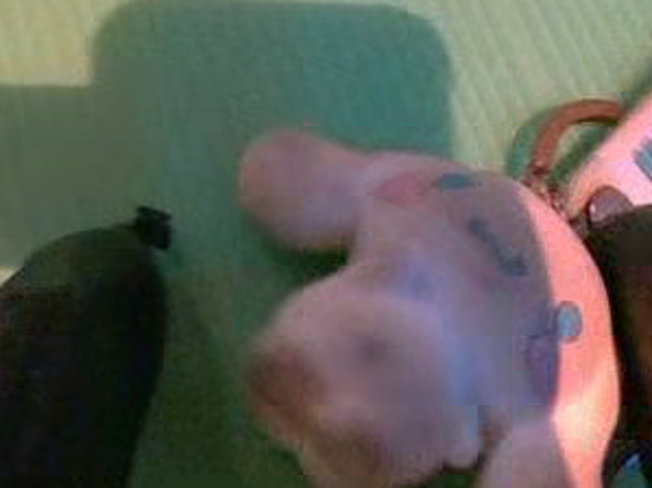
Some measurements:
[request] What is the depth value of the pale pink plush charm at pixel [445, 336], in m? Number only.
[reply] 0.088
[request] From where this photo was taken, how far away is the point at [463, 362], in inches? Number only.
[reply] 3.5
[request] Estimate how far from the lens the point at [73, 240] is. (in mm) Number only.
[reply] 89
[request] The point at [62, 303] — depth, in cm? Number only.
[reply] 7.6
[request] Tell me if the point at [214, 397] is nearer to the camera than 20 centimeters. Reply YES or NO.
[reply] YES.
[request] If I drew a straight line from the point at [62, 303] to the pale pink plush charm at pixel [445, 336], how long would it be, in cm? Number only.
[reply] 3.7
